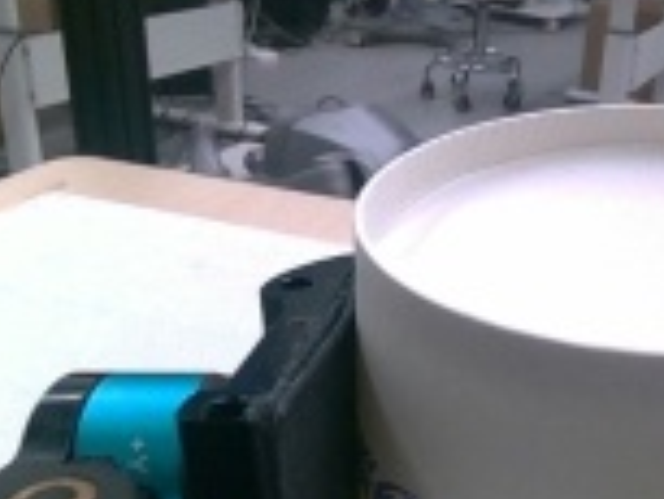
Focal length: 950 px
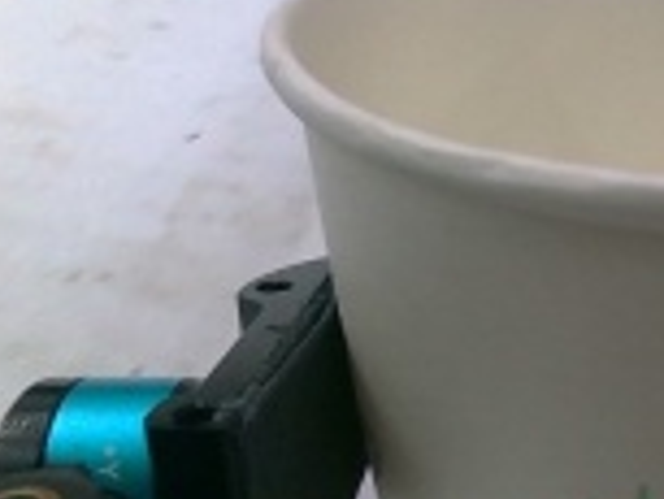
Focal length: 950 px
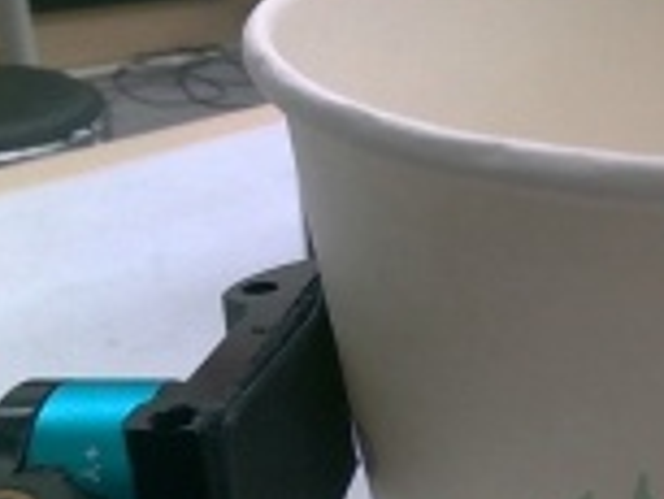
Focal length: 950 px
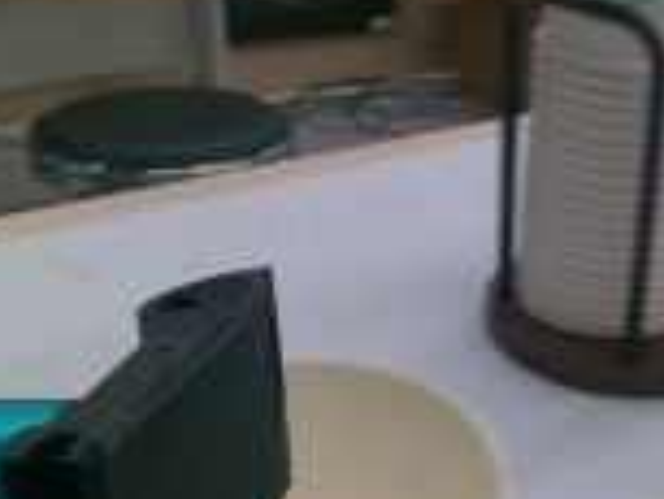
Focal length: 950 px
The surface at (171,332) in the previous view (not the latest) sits 0.34 m from the camera.
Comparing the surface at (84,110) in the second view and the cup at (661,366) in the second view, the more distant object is the surface at (84,110) in the second view.
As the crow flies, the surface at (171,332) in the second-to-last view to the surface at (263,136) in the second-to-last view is 0.19 m.
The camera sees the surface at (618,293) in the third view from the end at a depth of 0.06 m.
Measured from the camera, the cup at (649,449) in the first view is 0.07 m away.
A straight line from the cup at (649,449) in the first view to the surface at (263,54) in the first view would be 3.65 m long.
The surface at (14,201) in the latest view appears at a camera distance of 2.14 m.
